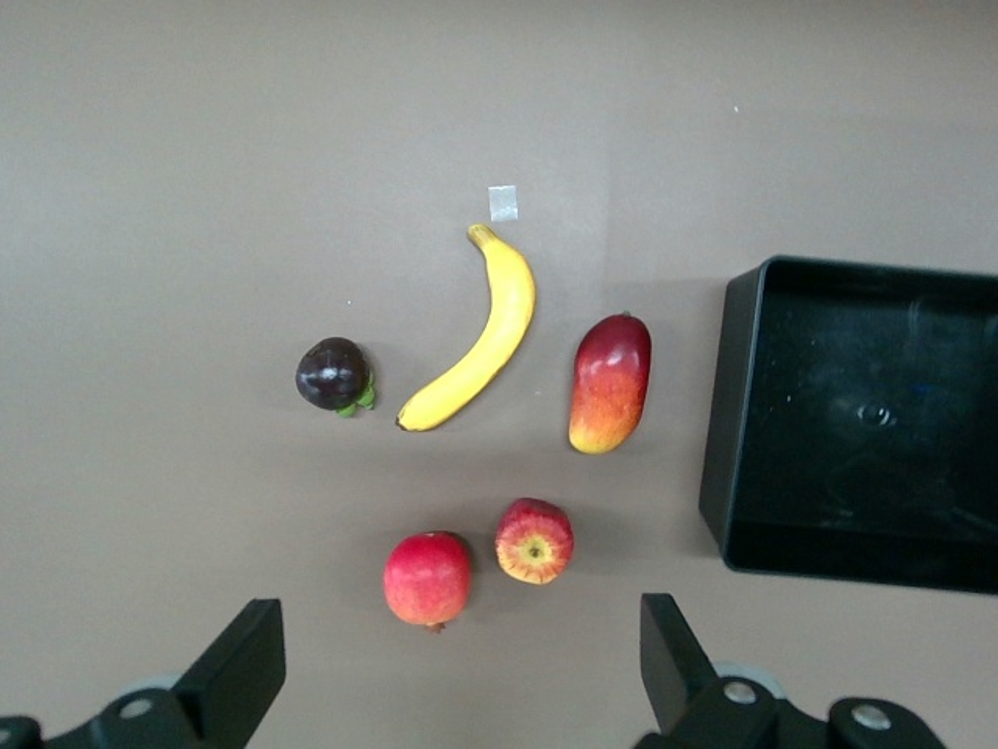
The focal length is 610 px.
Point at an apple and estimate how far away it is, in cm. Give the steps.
Location: (534, 540)
Opposite edges: (524, 582), (545, 501)
Apparent size = √((545 - 524)² + (582 - 501)²) = 84 px
True size ≈ 7.0 cm
Depth = focal length · true size / apparent size = 610 · 7.0 / 84 = 50.8 cm
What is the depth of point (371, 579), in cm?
57.5
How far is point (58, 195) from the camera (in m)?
0.539
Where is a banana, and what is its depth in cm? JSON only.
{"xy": [501, 334], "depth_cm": 51.1}
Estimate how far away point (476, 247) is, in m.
0.536
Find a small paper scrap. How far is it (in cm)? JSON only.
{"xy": [502, 202], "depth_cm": 53.0}
